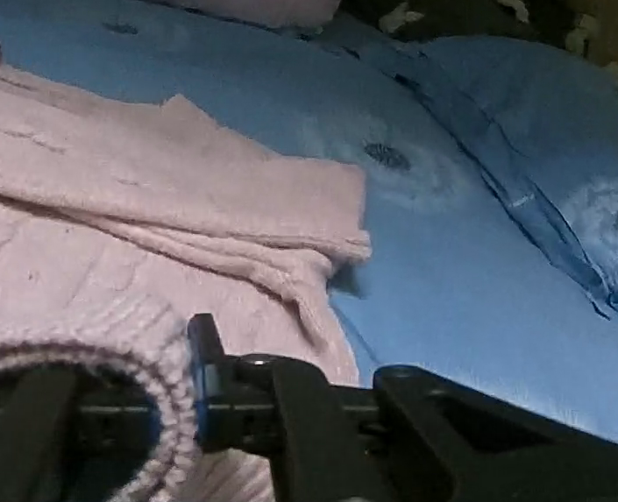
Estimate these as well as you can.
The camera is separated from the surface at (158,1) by 906 mm.
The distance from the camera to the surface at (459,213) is 570 mm.
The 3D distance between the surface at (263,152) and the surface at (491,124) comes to 344 mm.
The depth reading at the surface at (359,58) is 1007 mm.
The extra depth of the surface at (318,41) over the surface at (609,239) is 495 mm.
